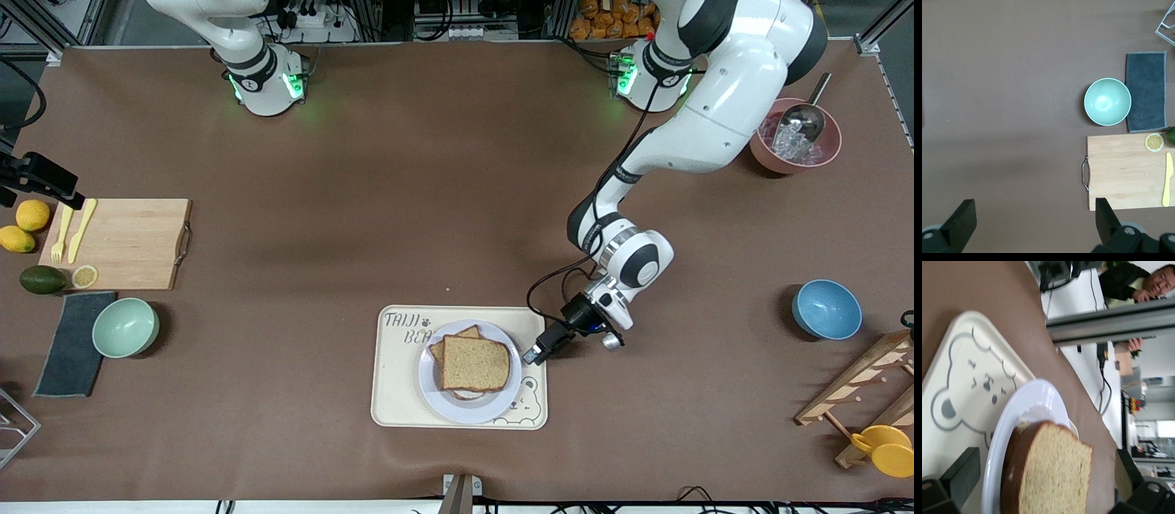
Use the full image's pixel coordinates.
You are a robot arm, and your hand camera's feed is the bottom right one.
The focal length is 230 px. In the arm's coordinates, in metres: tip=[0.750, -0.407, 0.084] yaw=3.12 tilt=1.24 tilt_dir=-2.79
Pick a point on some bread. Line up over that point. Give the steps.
Bread: at (1050, 473)
Going straight down, the gripper lands at: (991, 459)
Gap right in the picture ≈ 0.059 m
Gap up in the picture ≈ -0.017 m
Picture right, in the arm's axes = (cos(yaw), sin(yaw)) = (cos(3.12), sin(3.12)) = (-1.000, 0.022)
Picture up, in the arm's axes = (-sin(yaw), cos(yaw)) = (-0.022, -1.000)
Move = gap right * picture right + gap up * picture up = 0.059 * (-1.000, 0.022) + (-0.017) * (-0.022, -1.000) = (-0.059, 0.018) m
New position = tip + move = (0.750, -0.407) + (-0.059, 0.018) = (0.691, -0.389) m
Length of the move = sqrt((-0.059)^2 + 0.018^2) = 0.062 m
Lined up already (within 0.02 m)? 0.062 >= 0.02, so no
